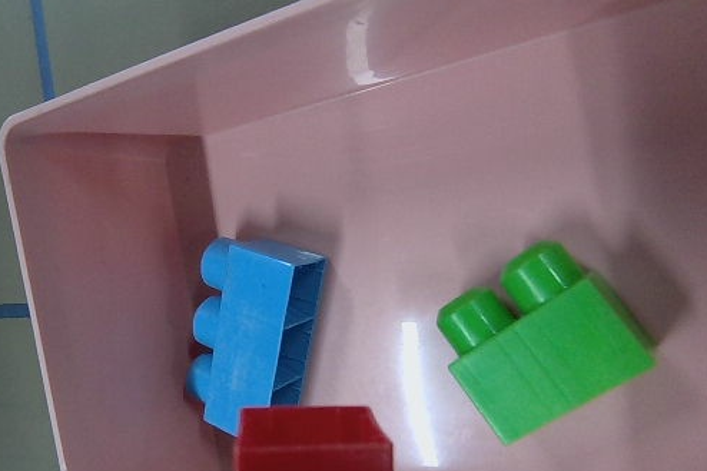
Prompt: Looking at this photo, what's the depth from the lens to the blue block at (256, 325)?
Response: 32.0 centimetres

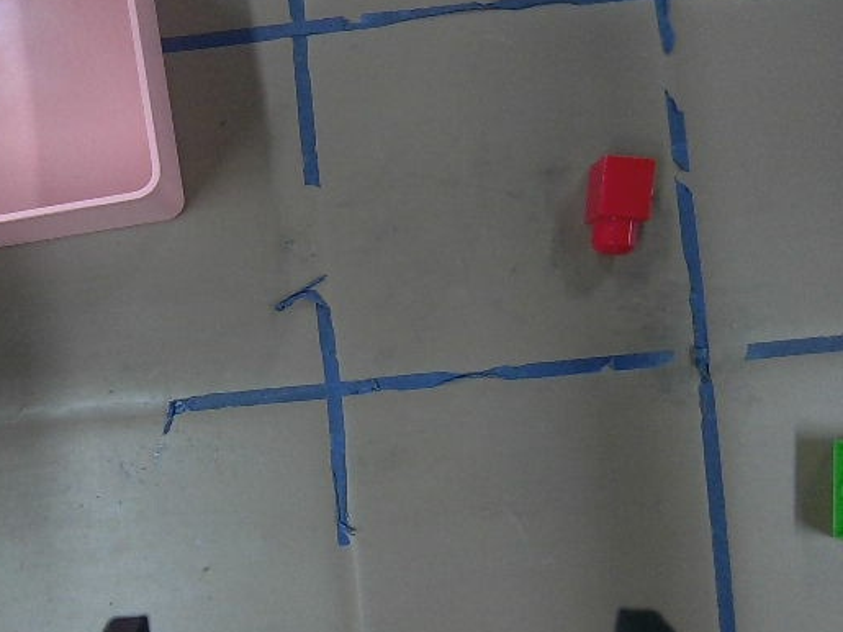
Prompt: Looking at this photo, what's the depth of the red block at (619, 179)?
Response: 46.0 centimetres

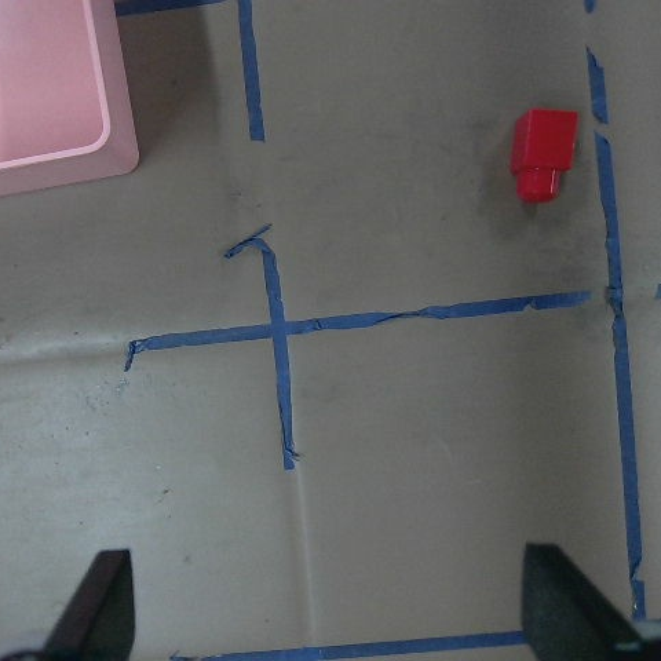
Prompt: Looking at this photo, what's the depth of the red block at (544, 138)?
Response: 41.4 centimetres

